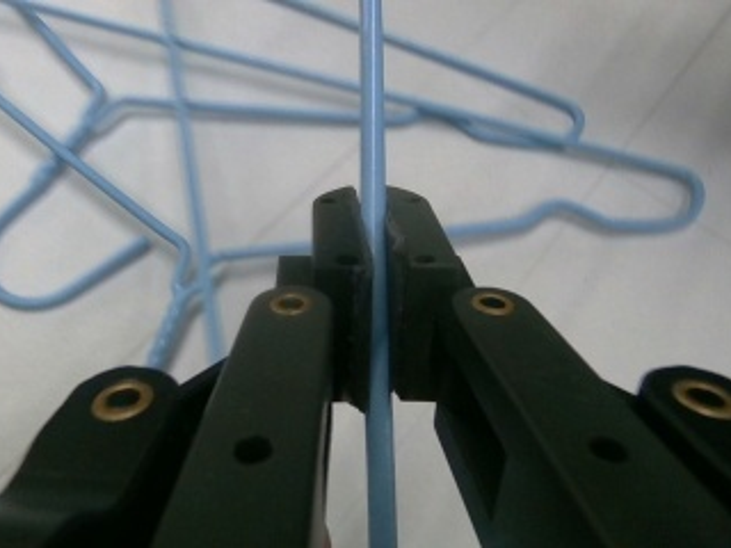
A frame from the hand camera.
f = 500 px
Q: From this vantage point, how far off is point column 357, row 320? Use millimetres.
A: 89mm
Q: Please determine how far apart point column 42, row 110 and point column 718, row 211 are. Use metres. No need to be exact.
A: 0.31m
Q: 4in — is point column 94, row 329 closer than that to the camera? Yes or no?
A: No
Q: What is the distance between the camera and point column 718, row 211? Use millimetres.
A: 231mm
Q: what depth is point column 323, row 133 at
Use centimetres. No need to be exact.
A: 22cm
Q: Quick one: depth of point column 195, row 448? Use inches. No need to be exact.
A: 2in
